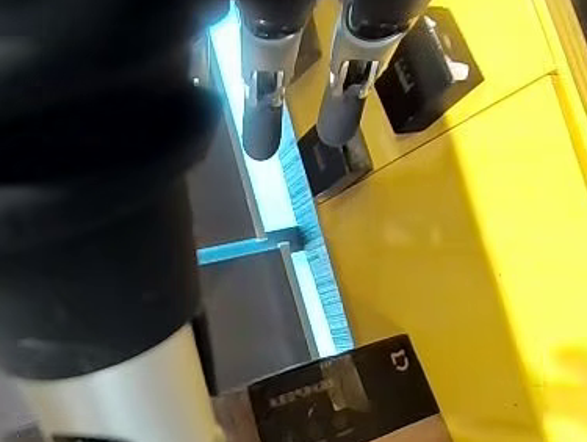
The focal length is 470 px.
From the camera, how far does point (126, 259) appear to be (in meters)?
0.069

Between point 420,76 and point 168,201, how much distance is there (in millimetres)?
519

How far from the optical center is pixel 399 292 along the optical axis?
638 millimetres

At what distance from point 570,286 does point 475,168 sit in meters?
0.143

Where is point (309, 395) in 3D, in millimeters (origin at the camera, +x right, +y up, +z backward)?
(17, -200, -544)

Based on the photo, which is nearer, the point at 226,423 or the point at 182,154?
the point at 182,154

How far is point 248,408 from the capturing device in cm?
50.9

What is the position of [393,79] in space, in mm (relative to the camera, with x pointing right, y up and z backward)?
(114, 164, -572)

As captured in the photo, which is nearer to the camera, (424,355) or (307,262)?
(424,355)

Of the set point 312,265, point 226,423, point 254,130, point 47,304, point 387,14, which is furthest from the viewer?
point 312,265

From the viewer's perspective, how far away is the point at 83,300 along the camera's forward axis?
0.069 metres

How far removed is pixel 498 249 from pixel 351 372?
21.5 cm

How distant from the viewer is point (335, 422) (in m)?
0.549

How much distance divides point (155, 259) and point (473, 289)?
1.753 feet

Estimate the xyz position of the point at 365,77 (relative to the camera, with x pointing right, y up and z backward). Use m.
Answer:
(0.022, 0.044, -0.151)

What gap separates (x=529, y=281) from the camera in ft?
1.663

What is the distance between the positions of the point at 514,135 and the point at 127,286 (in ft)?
1.624

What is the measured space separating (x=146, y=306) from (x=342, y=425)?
53.0 centimetres

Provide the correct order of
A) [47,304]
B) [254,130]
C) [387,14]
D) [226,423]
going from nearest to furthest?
[47,304]
[387,14]
[254,130]
[226,423]

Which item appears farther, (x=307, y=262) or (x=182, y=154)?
(x=307, y=262)

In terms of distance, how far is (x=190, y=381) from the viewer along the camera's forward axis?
9.2 cm

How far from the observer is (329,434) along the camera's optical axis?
0.541 meters

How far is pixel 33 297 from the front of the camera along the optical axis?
0.065 metres
